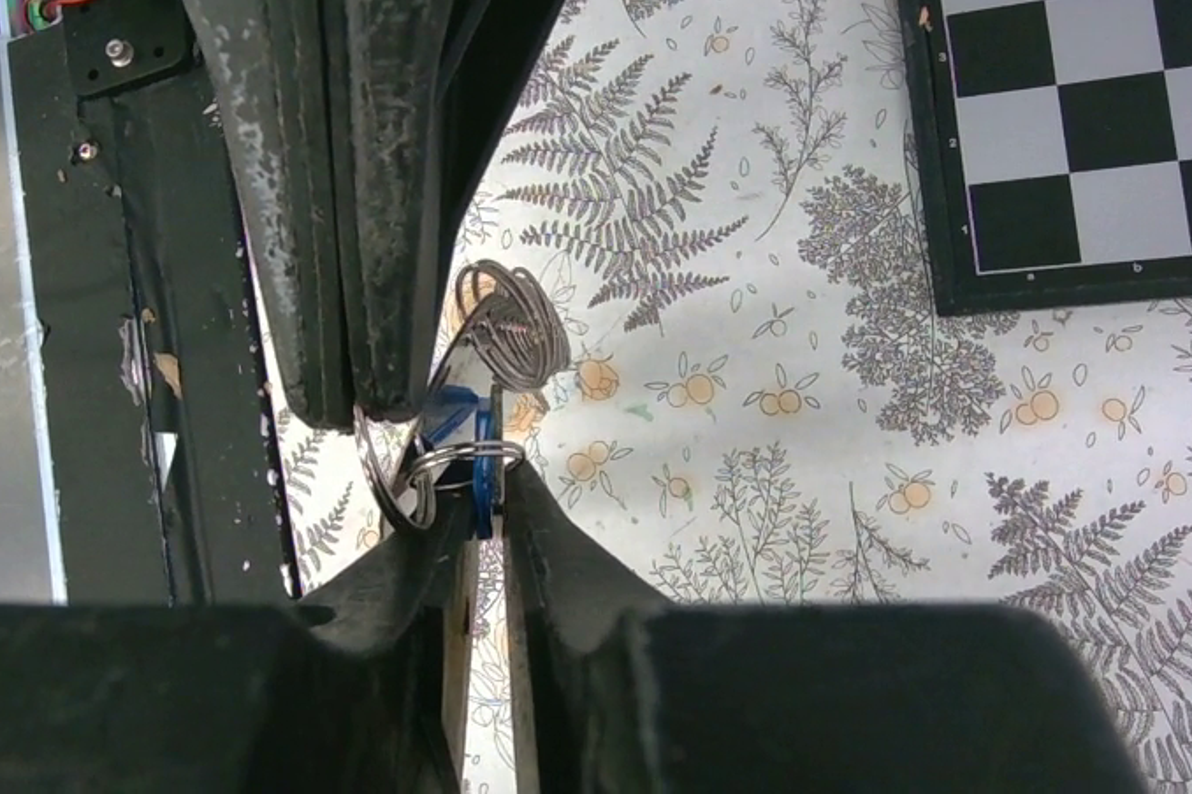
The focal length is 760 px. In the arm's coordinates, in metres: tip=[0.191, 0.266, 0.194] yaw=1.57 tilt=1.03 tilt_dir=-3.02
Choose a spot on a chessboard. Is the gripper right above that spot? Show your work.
Chessboard: pixel (1069, 43)
Going straight down, the gripper lands at: (490, 474)
Offset right in the image ≈ 0.193 m
Offset up in the image ≈ 0.167 m
Image right, in the arm's axes = (cos(yaw), sin(yaw)) = (cos(1.57), sin(1.57)) = (0.001, 1.000)
Image up, in the arm's axes = (-sin(yaw), cos(yaw)) = (-1.000, 0.001)
Move = offset right × image right + offset up × image up = 0.193 × (0.001, 1.000) + 0.167 × (-1.000, 0.001) = (-0.167, 0.193) m
Goal = tip + move = (0.191, 0.266) + (-0.167, 0.193) = (0.024, 0.459) m
Length of the move = √((-0.167)² + 0.193²) = 0.255 m
Lined up (within 0.02 m)? 0.255 ≥ 0.02, so no
